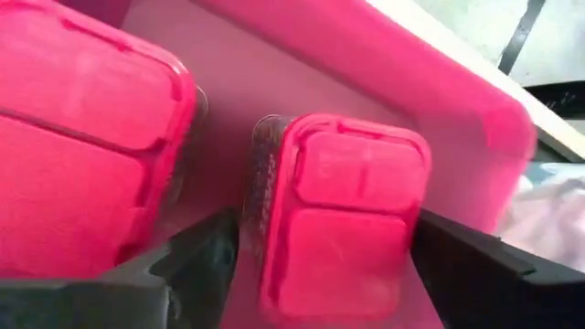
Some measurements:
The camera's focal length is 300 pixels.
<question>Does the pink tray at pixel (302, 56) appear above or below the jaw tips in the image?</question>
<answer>Above</answer>
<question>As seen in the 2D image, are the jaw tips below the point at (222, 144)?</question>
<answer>Yes</answer>
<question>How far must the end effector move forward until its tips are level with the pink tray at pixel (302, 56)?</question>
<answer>Approx. 7.1 centimeters</answer>
